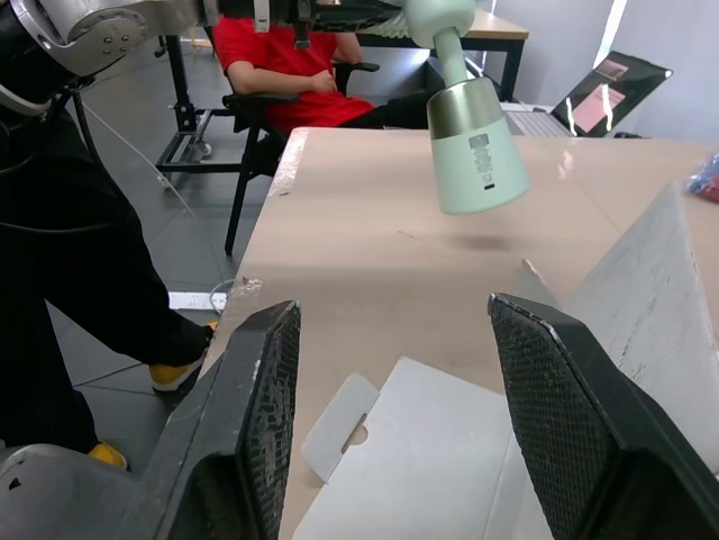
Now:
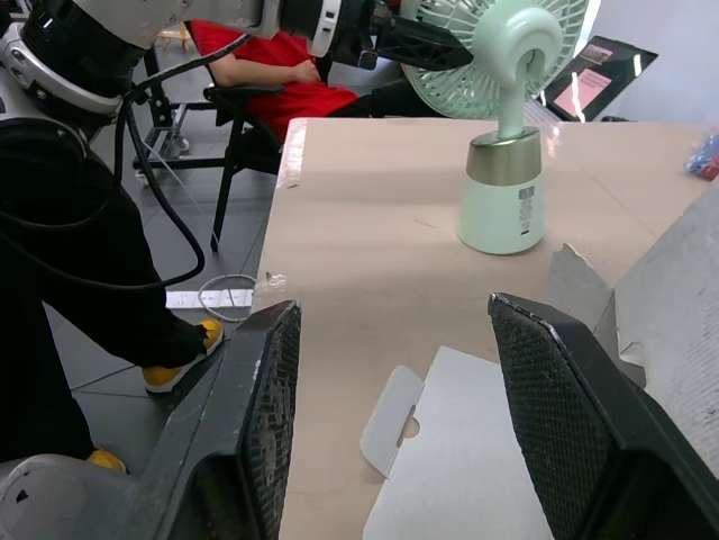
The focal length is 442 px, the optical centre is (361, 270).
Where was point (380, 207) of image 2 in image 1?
[366, 217]
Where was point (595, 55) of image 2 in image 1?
[611, 71]
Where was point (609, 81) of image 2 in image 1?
[622, 97]
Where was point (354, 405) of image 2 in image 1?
[306, 410]
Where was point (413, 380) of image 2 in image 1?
[368, 389]
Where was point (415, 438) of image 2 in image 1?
[361, 445]
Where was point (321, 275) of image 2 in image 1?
[297, 281]
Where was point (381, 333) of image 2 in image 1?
[345, 341]
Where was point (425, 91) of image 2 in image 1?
moved
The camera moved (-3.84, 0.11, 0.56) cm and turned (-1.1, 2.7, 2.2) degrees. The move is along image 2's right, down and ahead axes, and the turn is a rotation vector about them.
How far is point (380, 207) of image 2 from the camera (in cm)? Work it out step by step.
Same point in image 1: (366, 217)
Lens distortion: small
Corrected for the turn = (366, 217) rotated by (1.1, -2.7, -2.2) degrees = (343, 209)
Shift in x = 343 − 380 = -37 px
Pixels from centre = 343 − 361 = -18 px
Depth = (focal length × move right − pixels from centre × move ahead) ÷ shift = (442 × (-3.84) − (-18) × 0.56) ÷ (-37) = (-1697.28 − (-10.08)) ÷ (-37) = -1687.2 ÷ (-37) = 45.6 cm
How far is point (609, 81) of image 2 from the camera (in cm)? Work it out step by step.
Same point in image 1: (622, 97)
Lens distortion: small
Corrected for the turn = (622, 97) rotated by (1.1, -2.7, -2.2) degrees = (590, 82)
Shift in x = 590 − 609 = -19 px
Pixels from centre = 590 − 361 = 229 px
Depth = (focal length × move right − pixels from centre × move ahead) ÷ shift = (442 × (-3.84) − 229 × 0.56) ÷ (-19) = (-1697.28 − 128.24) ÷ (-19) = -1825.52 ÷ (-19) = 96.1 cm
